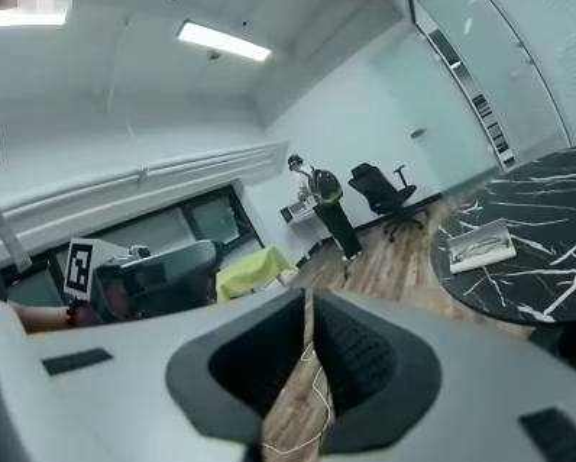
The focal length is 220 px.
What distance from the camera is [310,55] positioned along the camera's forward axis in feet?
9.371

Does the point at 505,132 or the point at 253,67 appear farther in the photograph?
the point at 253,67

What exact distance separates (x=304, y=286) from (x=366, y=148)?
2.209 m

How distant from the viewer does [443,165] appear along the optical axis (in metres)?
2.494

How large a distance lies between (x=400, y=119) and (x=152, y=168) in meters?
3.175

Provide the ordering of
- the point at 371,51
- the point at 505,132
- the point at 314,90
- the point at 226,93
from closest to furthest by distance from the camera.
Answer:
1. the point at 505,132
2. the point at 371,51
3. the point at 314,90
4. the point at 226,93

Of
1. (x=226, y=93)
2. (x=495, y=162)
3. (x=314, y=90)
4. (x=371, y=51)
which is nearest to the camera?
(x=495, y=162)

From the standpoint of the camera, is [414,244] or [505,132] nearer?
[505,132]

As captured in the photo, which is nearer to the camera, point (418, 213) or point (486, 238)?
point (486, 238)

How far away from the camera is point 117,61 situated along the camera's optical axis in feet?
5.238

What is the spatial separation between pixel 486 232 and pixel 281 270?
209.4 cm

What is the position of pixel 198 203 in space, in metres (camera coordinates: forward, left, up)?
(3.198, 1.349, 0.379)

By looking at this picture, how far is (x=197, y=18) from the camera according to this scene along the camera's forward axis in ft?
5.213

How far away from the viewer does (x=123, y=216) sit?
2.112 m

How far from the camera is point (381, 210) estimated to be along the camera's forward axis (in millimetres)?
2685

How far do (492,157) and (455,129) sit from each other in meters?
0.645

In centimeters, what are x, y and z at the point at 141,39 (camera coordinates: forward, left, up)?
(161.0, 173.0, 200.4)

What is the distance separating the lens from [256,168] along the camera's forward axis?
142.35 inches

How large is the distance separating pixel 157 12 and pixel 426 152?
142.97 inches

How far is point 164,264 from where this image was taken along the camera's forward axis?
0.210 metres

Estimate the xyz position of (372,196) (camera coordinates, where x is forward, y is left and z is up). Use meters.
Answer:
(2.861, -1.171, 0.453)

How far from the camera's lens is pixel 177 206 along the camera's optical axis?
116.11 inches

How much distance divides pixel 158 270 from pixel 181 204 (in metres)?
3.112
